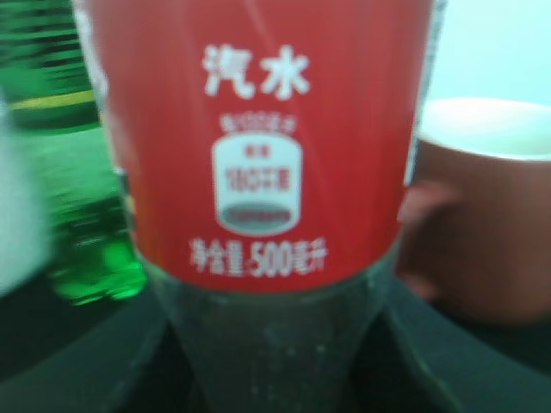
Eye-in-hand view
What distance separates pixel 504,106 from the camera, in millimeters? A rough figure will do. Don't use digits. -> Two hundred forty-six millimetres.
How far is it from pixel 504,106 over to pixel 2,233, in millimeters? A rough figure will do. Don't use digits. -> Two hundred seventy-three millimetres.
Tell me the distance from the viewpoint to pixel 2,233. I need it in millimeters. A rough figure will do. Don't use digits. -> One hundred ninety-eight millimetres.
